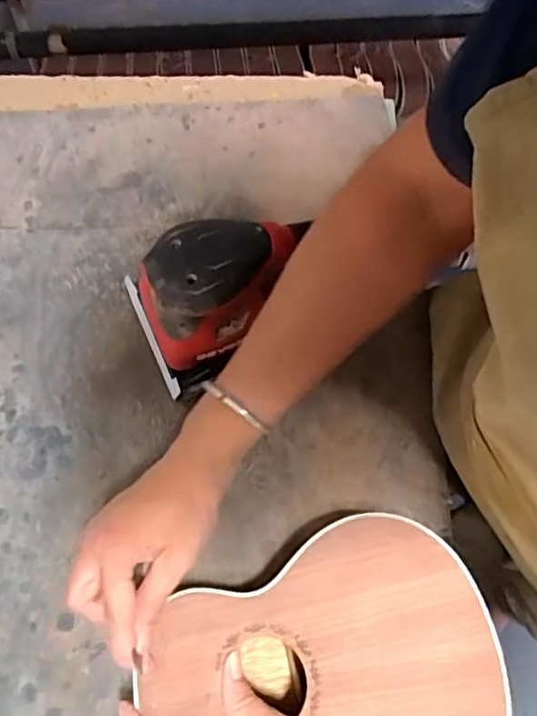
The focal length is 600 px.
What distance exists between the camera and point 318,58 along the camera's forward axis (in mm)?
1485

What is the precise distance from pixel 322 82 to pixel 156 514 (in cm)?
52.5

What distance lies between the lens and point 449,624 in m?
0.410

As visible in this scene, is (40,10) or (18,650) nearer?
(18,650)

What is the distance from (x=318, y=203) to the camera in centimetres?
63.0

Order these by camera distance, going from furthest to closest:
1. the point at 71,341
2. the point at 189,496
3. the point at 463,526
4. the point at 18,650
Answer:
the point at 463,526 > the point at 71,341 > the point at 18,650 > the point at 189,496

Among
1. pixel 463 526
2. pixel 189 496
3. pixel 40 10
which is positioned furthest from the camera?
pixel 40 10

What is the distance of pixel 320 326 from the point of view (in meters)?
0.418

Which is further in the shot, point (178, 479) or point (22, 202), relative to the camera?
point (22, 202)

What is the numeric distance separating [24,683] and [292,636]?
20.7 cm

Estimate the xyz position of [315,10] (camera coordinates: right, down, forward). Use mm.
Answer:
(105, -773, 1320)

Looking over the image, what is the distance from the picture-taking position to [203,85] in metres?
0.678

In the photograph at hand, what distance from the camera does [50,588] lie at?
0.468 meters

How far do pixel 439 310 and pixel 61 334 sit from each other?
0.345 m

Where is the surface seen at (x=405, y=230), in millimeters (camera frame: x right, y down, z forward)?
(86, -81, 382)

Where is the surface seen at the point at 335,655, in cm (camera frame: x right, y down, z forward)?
(4.4, 19.6, 40.1)

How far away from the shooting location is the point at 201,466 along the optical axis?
395 mm

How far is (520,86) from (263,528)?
14.80 inches

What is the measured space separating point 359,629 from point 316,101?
20.90 inches

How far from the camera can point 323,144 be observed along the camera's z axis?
25.13 inches

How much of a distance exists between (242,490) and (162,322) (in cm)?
15.6

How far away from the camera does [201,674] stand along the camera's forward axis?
39.8cm

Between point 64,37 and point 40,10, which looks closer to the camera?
point 64,37
